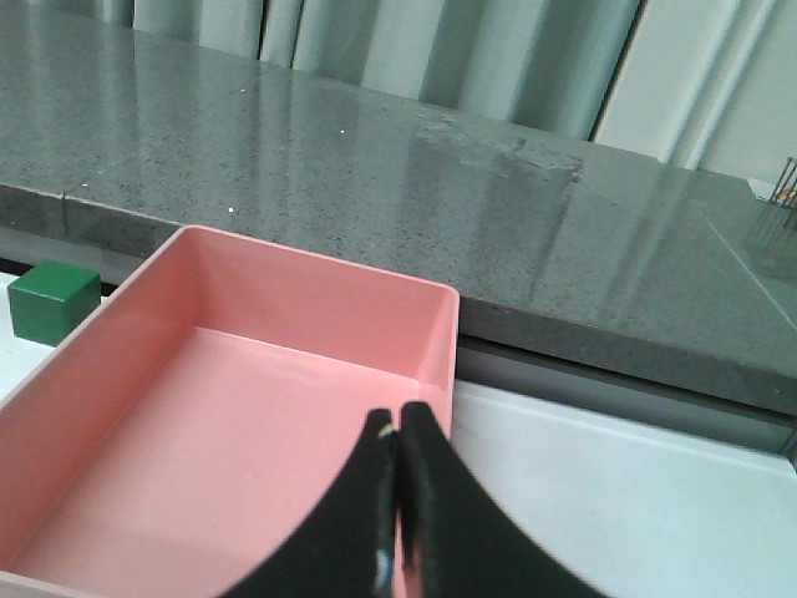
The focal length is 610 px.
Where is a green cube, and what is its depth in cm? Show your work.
Position in the image: (56, 293)
Endpoints: (42, 342), (61, 263)
Span in pixels = sqrt((61 - 42)^2 + (342 - 263)^2) = 81 px
True span ≈ 6.7 cm
Depth = focal length * true span / span in pixels = 610 * 6.7 / 81 = 50.5 cm
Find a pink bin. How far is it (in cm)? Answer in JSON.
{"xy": [181, 432], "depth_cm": 45.2}
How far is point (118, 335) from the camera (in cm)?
42.8
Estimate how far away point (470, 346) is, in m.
0.566
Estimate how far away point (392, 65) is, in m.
1.108
